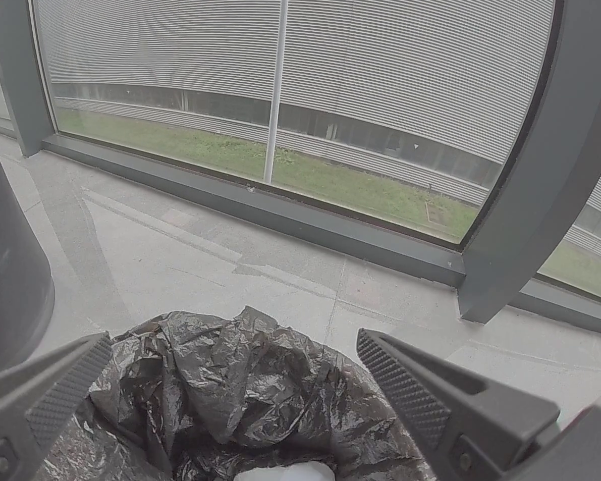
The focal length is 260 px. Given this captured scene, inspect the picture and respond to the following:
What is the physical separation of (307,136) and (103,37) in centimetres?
63.5

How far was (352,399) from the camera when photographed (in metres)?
0.156

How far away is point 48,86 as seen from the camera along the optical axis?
55.7cm

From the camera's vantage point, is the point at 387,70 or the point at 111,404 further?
the point at 387,70

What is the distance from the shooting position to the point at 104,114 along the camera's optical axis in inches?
23.78

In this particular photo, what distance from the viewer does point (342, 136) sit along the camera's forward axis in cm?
52.2

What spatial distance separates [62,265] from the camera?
388 mm

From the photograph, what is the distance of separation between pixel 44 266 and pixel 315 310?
18.97 inches

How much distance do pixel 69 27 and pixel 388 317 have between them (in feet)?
3.750

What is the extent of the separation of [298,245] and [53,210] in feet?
2.081

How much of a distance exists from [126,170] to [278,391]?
2.339ft

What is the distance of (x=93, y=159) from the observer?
62.0cm

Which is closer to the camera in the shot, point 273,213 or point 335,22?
point 335,22

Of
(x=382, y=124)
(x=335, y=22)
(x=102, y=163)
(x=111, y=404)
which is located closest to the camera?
(x=111, y=404)

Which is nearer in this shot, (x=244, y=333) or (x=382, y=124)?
(x=244, y=333)

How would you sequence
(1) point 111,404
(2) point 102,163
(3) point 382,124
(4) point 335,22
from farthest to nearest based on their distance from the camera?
1. (2) point 102,163
2. (3) point 382,124
3. (4) point 335,22
4. (1) point 111,404

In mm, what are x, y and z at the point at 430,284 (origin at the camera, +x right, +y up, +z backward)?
(284, -99, -571)

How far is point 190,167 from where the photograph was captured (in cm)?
64.0

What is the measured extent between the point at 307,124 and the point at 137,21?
1.645 feet

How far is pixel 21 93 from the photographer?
1.579 feet

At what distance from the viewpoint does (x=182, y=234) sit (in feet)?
1.736

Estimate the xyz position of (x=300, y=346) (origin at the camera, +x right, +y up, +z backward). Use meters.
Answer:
(0.002, -0.066, -0.163)

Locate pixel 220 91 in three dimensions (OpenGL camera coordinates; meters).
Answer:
(-0.167, 0.333, -0.510)
